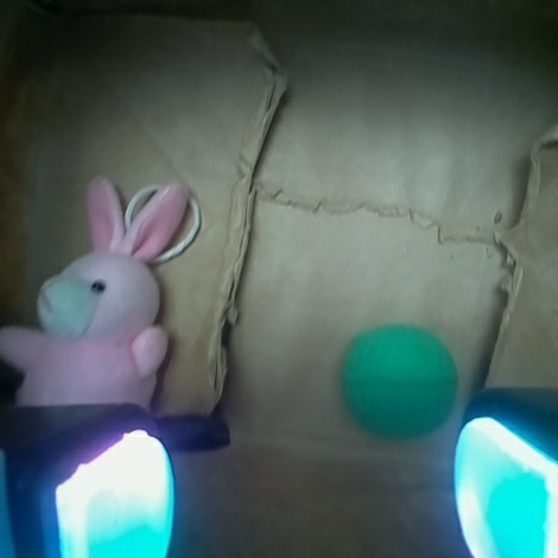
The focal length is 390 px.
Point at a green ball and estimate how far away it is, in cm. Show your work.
Pixel: (400, 371)
Edge pixels: (343, 381), (456, 381)
Apparent span = 456 - 343 = 113 px
Physical span ~ 3.6 cm
Depth = focal length * physical span / apparent span = 390 * 3.6 / 113 = 12.4 cm
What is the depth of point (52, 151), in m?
0.149
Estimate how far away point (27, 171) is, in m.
0.149
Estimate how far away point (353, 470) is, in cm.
15.1
